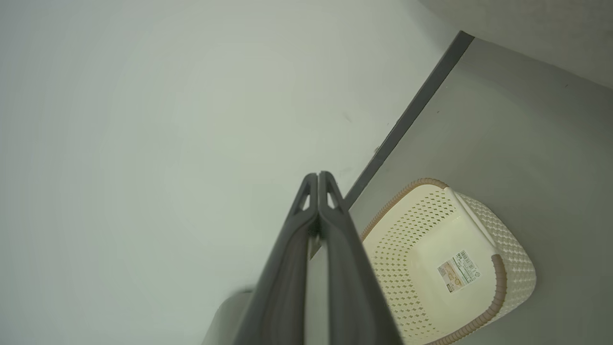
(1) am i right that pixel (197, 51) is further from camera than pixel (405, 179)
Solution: No.
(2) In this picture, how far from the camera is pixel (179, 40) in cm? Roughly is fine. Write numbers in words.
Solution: Forty centimetres.
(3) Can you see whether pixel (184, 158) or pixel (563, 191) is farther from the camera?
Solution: Pixel (184, 158).
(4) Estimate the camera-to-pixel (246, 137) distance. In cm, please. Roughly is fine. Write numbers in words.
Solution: Fifty-nine centimetres.
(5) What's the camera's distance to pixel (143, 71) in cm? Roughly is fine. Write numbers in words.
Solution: Forty-two centimetres.
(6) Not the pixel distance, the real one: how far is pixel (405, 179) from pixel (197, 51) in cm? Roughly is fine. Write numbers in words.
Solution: Fifty-five centimetres.
